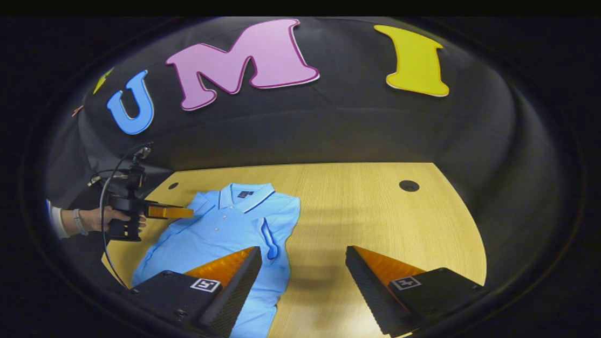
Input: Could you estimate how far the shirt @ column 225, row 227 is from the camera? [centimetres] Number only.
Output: 37.9
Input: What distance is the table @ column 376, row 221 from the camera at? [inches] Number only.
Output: 13.1
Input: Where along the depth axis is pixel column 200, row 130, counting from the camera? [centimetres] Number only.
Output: 49.7
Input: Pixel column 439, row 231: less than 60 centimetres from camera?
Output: Yes.
